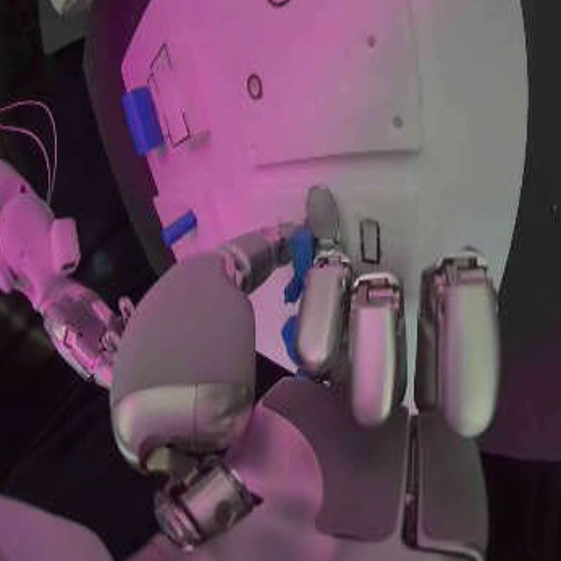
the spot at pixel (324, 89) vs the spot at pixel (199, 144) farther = spot at pixel (199, 144)
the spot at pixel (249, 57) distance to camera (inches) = 4.2
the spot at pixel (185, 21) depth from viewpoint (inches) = 4.7
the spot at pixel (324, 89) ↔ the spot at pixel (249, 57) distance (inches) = 2.1
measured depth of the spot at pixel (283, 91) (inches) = 4.2
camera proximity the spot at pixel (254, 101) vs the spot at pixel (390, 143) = spot at pixel (390, 143)
